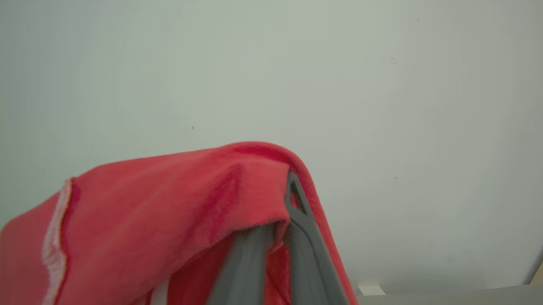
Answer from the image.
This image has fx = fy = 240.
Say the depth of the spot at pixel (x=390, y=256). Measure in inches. Roughly 25.3 inches from the viewpoint.
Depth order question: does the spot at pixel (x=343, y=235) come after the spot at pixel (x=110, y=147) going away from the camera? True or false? true
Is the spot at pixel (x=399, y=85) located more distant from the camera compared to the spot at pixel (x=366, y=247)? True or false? false
